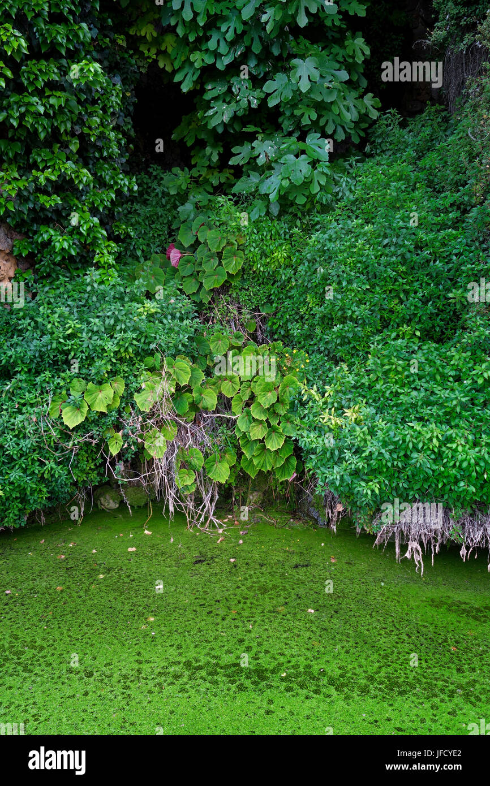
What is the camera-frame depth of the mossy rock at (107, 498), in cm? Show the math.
Edge pixels: (93, 498), (121, 498)
True span across the line of sight ≈ 18.8 cm
Span in pixels = 121 - 93 = 28 px
Focal length ≈ 520 px
Depth = focal length · true span / span in pixels = 520 · 18.8 / 28 = 349.1 cm
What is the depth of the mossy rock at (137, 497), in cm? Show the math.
Edge pixels: (124, 495), (148, 495)
True span across the line of sight ≈ 16.1 cm
Span in pixels = 148 - 124 = 24 px
Depth = focal length · true span / span in pixels = 520 · 16.1 / 24 = 348.8 cm
